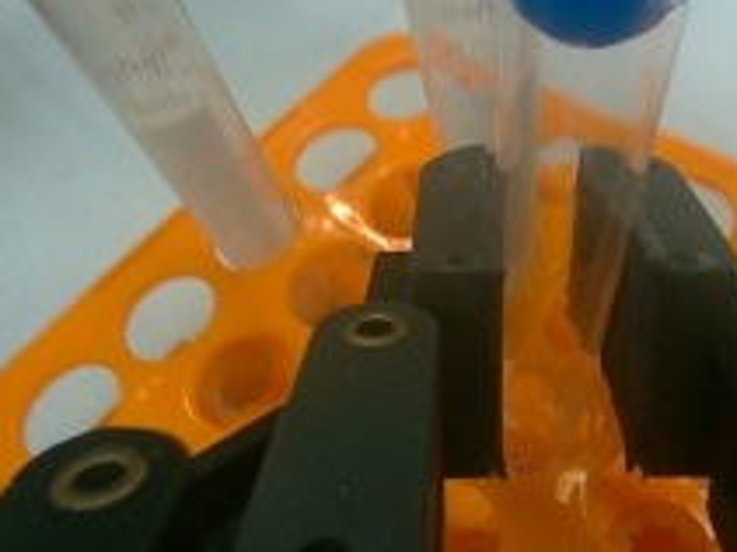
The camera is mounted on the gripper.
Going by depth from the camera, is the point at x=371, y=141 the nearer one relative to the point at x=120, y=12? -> no
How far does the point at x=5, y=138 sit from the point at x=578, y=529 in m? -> roughly 0.245m
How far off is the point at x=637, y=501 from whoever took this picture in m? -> roughly 0.096m
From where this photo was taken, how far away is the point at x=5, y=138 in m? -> roughly 0.278m
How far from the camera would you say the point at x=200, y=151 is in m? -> roughly 0.119m
